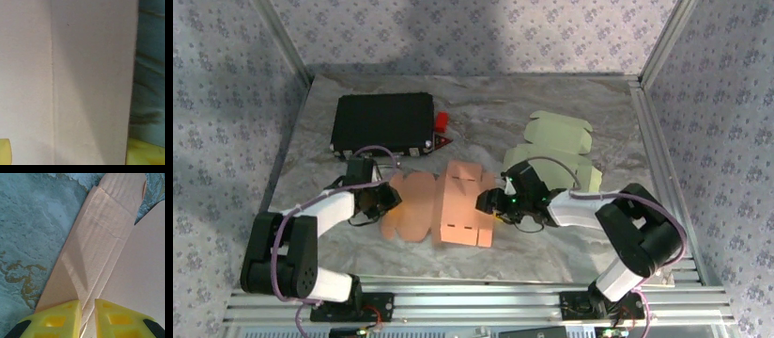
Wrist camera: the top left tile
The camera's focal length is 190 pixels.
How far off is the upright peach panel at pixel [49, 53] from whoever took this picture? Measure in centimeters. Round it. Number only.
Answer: 11
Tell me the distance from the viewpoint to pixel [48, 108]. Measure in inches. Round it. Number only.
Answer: 5
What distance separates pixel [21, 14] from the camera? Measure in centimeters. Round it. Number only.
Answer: 12
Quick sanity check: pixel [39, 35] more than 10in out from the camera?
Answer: No.
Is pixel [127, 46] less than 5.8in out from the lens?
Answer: Yes.
